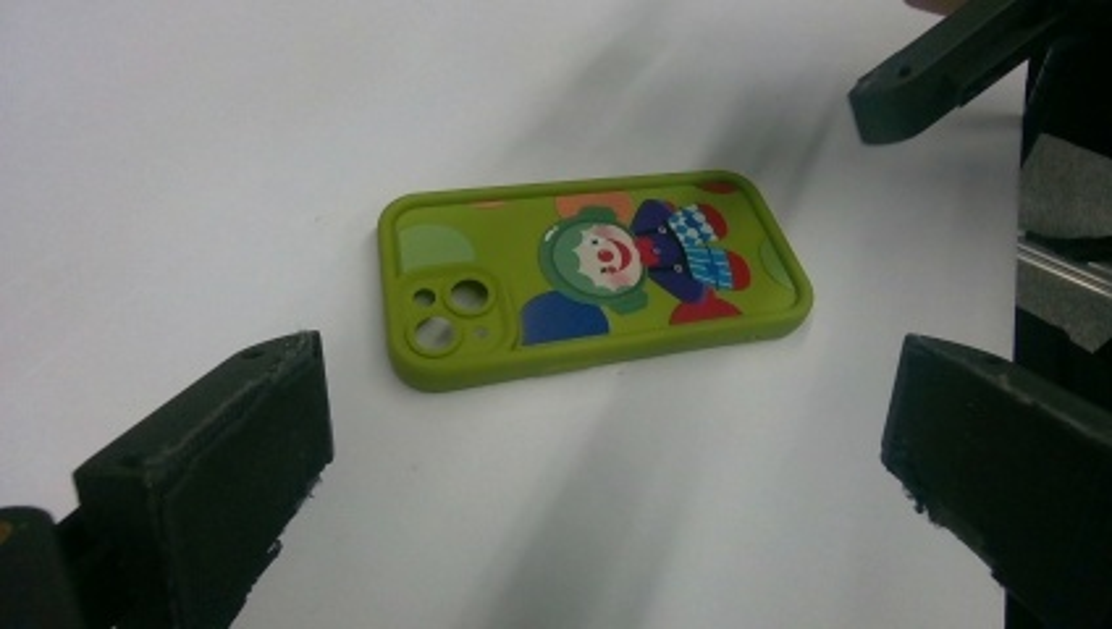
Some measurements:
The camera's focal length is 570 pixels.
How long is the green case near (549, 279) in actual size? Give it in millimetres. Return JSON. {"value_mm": 150}
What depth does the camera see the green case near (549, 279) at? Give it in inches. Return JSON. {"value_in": 7.7}
